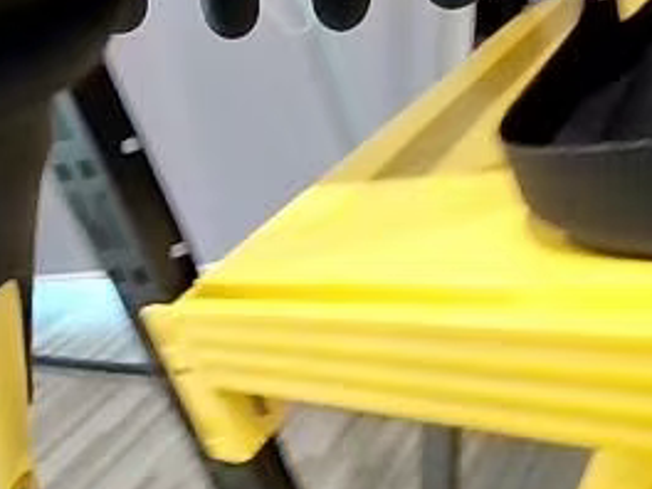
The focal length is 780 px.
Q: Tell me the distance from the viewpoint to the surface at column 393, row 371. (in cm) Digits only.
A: 28.7
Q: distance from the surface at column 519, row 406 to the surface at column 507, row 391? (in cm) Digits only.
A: 0.6
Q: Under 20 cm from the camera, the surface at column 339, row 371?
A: no
